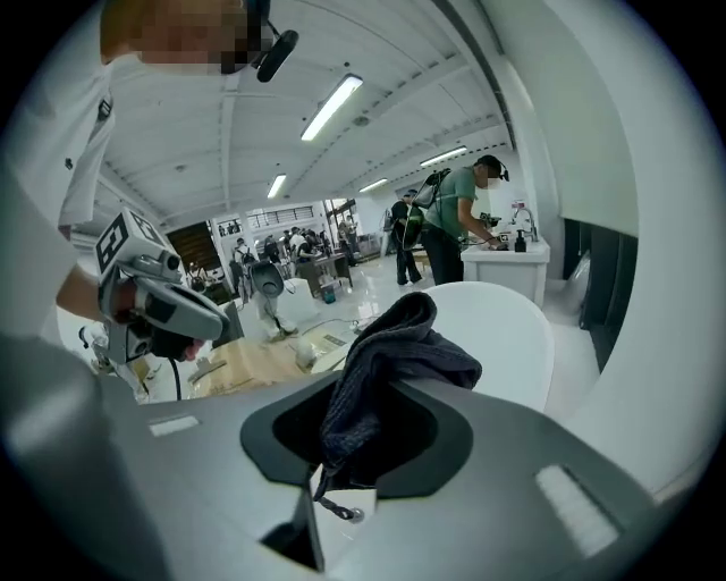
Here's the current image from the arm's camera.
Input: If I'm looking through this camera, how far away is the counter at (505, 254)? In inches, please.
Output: ~29.7 inches
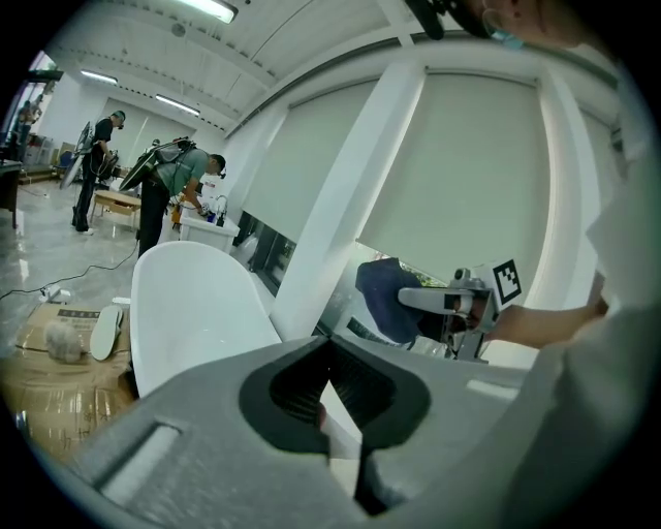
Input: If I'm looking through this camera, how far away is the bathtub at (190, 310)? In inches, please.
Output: ~32.9 inches
